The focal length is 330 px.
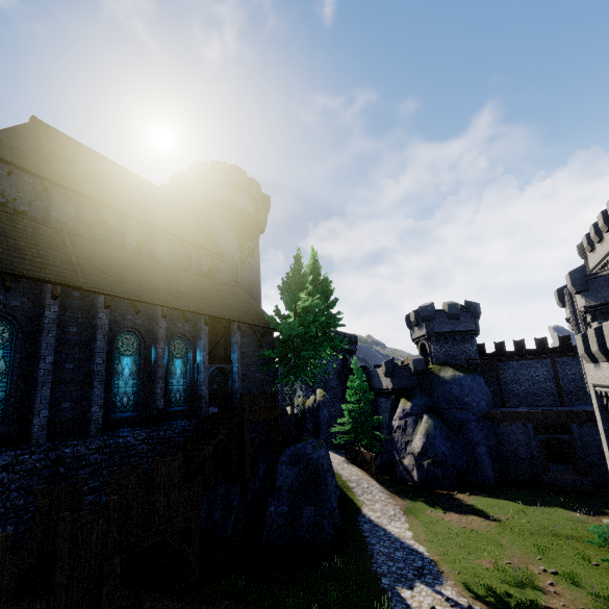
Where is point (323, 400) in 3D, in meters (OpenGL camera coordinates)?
(1.47, -7.67, -26.39)

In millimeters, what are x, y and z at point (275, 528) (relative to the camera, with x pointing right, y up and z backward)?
(-1628, -12392, -18079)

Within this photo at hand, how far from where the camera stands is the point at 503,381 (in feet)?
121

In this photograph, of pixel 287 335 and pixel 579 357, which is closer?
pixel 287 335

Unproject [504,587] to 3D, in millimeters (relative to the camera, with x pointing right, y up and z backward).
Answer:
(9027, -12832, -14892)

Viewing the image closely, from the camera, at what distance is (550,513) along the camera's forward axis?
21.9m

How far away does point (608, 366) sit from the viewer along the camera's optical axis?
18.4 meters

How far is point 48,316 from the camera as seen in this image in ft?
40.9

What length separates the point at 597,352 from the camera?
18.2m

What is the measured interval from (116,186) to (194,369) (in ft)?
41.4

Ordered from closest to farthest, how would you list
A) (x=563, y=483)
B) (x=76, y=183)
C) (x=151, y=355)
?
(x=151, y=355) → (x=76, y=183) → (x=563, y=483)

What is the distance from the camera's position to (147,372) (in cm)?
1617

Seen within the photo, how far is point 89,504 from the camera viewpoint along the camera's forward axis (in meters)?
12.2

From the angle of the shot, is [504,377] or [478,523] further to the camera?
[504,377]

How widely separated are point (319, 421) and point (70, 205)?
21.2 meters

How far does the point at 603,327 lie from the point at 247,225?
26.3 m

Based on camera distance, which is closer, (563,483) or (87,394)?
(87,394)

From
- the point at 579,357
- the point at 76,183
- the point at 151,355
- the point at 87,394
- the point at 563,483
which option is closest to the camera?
the point at 87,394

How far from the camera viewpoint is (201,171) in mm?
28694

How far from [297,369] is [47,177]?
56.2ft

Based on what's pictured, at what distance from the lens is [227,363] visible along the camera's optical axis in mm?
21182

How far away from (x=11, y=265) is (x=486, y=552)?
2601cm

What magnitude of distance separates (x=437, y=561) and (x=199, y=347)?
17251 millimetres
